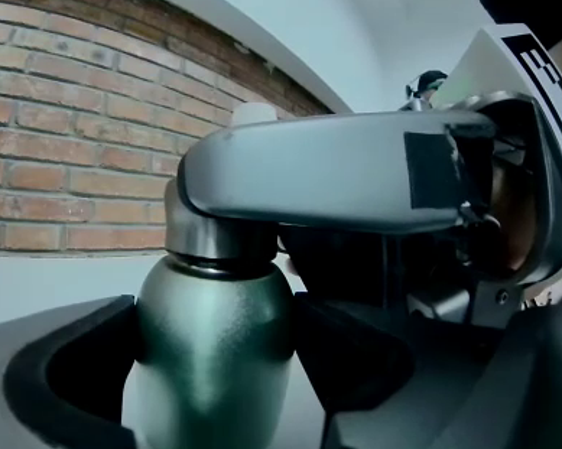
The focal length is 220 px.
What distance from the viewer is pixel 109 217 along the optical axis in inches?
14.33

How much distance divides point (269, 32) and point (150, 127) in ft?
1.62

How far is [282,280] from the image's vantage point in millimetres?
99

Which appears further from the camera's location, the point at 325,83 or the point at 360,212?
the point at 325,83

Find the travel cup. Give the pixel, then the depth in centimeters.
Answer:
[205,342], 7.4 centimeters

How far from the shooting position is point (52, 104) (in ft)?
0.75

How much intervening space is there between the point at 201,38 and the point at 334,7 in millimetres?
1227

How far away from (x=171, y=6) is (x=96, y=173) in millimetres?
549

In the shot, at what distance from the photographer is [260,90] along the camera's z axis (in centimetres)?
72.6

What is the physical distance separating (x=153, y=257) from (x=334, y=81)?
1.08 metres

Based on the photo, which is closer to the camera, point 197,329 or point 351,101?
point 197,329

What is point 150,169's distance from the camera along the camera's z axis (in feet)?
1.41

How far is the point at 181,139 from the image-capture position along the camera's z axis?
48.7 centimetres

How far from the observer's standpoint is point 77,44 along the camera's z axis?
0.757 ft

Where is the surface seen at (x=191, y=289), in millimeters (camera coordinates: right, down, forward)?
(-32, 25, 76)

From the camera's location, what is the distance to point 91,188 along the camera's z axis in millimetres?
326

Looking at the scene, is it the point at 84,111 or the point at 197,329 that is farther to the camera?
the point at 84,111

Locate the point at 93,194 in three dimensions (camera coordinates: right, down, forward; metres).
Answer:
(-0.373, -0.051, 0.330)
